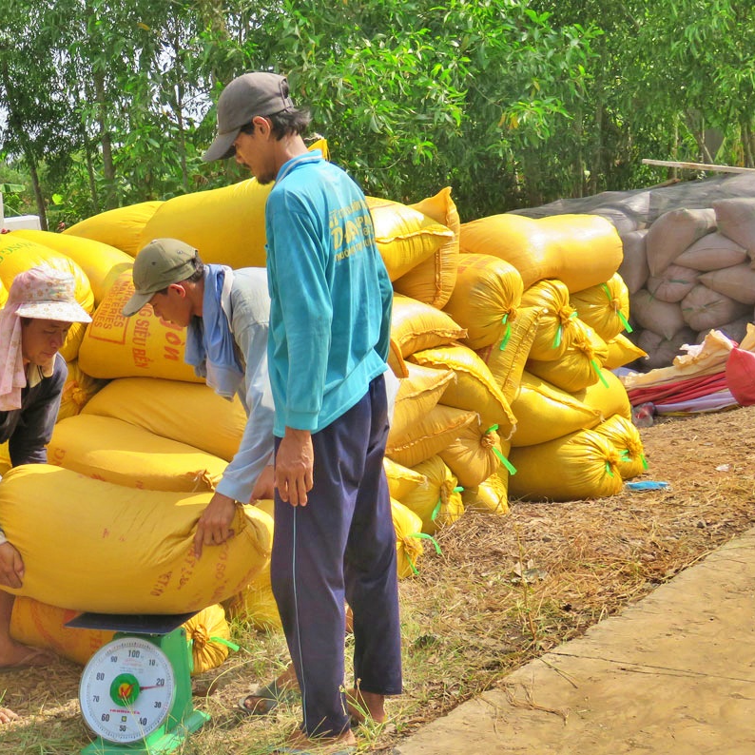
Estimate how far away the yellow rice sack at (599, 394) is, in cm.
497.3
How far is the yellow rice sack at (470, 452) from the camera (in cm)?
416.4
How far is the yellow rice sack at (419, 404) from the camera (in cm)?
377.0
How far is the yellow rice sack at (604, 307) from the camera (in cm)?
500.4
